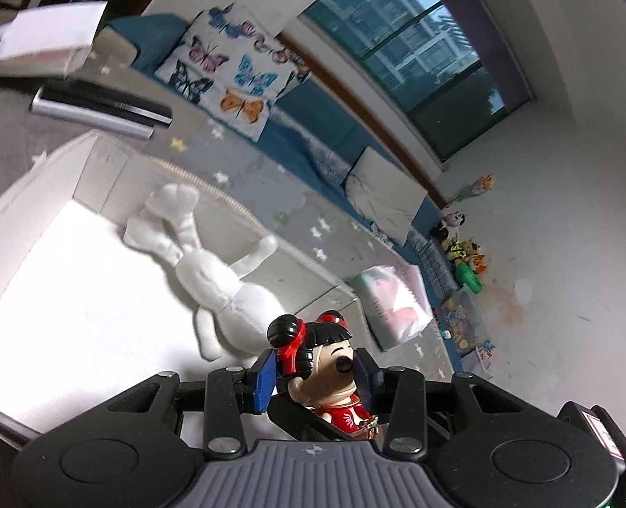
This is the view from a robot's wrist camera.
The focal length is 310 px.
From where the picture was taken, the box at (105, 172) is about 7.5 inches away.
From where the picture was taken, the white plush rabbit at (213, 276) is about 8.8 inches away.
From where the picture was taken, the spot at (524, 203) is about 82.1 inches away.
From where the picture was taken, the spot at (401, 360) is about 18.1 inches away.
From where the picture was taken, the spot at (103, 328) is about 6.6 inches away.
From where the picture was taken, the spot at (509, 83) is about 90.4 inches away.
Looking at the spot at (136, 359) and the spot at (504, 307), what sits nearer the lens is the spot at (136, 359).
